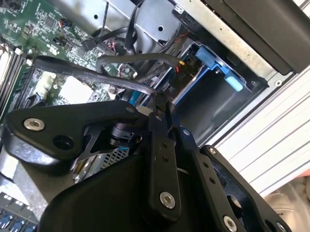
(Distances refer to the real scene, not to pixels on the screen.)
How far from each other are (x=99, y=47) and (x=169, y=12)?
0.441 ft

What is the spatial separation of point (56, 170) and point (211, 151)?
0.274 feet

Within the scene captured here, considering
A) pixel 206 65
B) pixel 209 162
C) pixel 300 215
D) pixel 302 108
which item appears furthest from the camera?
pixel 300 215

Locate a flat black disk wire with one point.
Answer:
(96, 77)

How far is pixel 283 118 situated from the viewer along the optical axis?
0.332 meters

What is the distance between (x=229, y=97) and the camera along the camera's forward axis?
202 millimetres

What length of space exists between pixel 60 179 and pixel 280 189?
0.698 meters

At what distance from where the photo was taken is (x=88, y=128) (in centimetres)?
8.7

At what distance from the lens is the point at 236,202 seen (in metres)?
0.098

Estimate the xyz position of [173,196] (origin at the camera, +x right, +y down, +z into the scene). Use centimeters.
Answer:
(0.7, 2.9, 6.7)

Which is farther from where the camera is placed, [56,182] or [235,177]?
[235,177]

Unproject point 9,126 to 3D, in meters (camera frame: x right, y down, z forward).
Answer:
(-0.049, 0.004, 0.064)

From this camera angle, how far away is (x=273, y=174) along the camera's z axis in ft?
1.277

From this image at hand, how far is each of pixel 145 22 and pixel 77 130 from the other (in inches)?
6.36

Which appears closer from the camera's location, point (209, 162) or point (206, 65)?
point (209, 162)

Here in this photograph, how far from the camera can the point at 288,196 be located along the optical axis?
55.7 cm

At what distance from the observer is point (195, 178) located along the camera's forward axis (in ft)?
0.276

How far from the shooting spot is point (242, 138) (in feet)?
1.171
